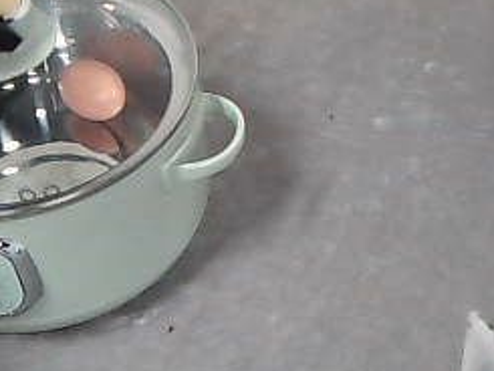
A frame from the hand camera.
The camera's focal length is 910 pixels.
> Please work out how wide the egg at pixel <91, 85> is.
4.9 cm.
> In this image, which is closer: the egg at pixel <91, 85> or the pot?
The pot.
